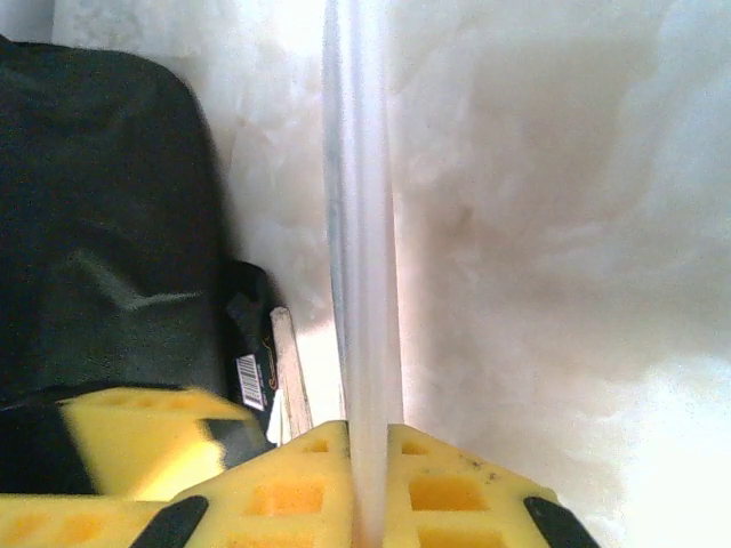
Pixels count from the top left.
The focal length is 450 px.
Operator: Who's closer to the camera, the point at [580, 435] or the point at [298, 248]? Reply in plain English.
Robot: Should be the point at [580, 435].
Operator: Would you say the point at [516, 19] is behind the point at [457, 292], depth-wise, from the camera's view?
Robot: No.
Operator: Of the point at [561, 120] and the point at [295, 292], which has the smaller depth? Reply in plain English.
Robot: The point at [561, 120] sits closer.
